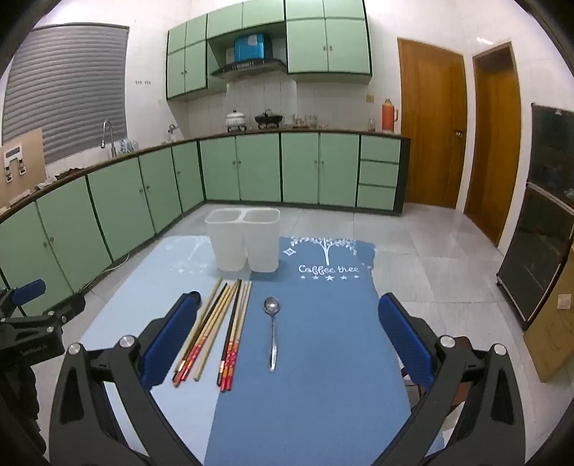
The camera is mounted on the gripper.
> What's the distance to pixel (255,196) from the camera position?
roughly 2.26m
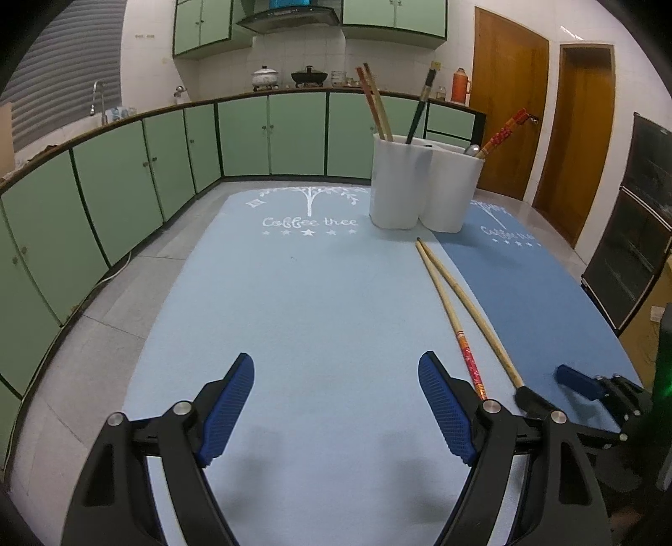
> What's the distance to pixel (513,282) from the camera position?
roughly 0.27m
